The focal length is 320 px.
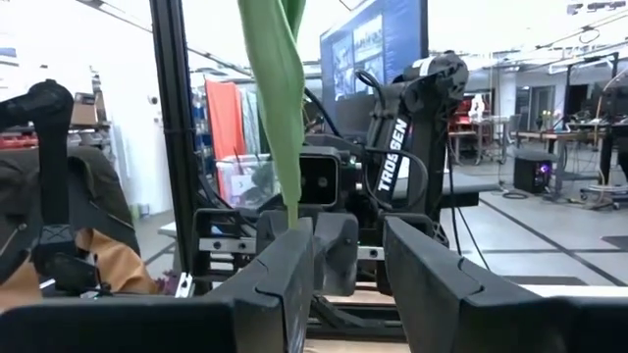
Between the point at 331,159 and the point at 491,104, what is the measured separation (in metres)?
5.480

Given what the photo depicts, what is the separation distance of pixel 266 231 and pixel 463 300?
0.611ft

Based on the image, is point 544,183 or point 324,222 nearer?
point 324,222

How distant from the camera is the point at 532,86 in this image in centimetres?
465.3

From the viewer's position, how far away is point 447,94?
40.9 centimetres

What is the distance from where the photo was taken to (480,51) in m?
4.505

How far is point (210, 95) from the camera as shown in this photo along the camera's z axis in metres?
3.681

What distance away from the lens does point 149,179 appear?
3689 millimetres

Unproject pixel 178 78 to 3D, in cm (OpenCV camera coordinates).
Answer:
(-19.3, -13.7, 43.4)

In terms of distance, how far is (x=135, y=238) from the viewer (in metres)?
1.158

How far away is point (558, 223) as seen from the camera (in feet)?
11.097

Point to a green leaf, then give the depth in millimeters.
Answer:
(277, 89), 94 millimeters

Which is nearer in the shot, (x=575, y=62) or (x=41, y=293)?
(x=41, y=293)

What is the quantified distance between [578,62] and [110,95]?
589.4cm

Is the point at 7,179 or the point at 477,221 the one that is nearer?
the point at 7,179

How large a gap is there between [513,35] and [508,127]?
1325 millimetres

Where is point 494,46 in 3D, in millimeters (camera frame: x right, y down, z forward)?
(2502, -1880, 4474)

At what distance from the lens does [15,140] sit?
2.309m
